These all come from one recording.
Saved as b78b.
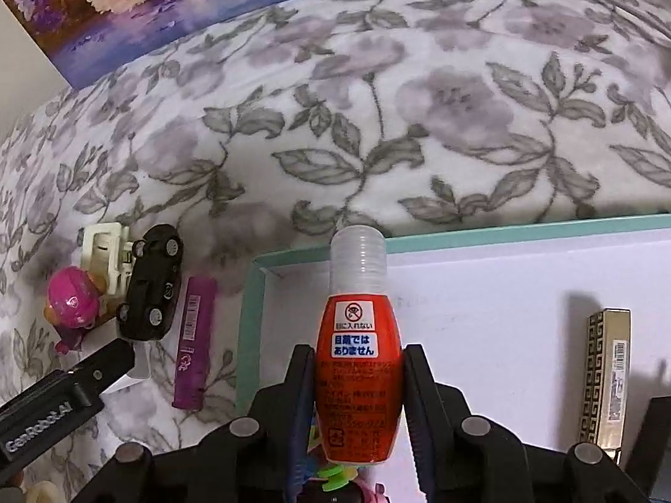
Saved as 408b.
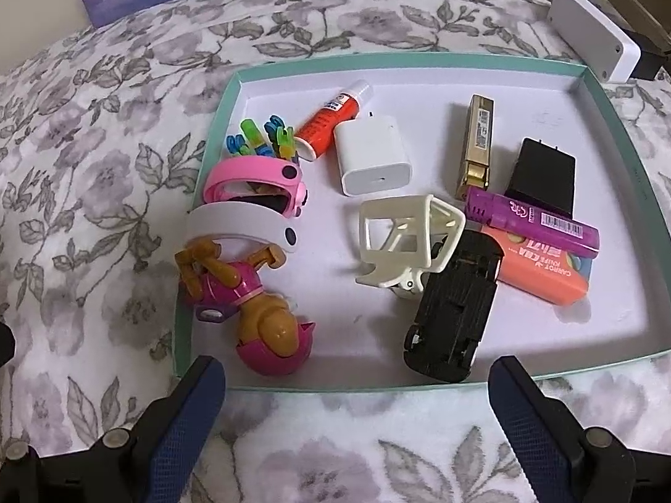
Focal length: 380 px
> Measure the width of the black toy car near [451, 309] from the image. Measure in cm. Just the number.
3.3
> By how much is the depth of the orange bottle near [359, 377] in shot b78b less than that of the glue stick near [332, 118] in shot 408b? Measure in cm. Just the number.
13.2
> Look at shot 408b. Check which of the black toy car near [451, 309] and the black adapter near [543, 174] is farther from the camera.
black adapter
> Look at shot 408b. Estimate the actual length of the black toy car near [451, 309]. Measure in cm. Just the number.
7.4
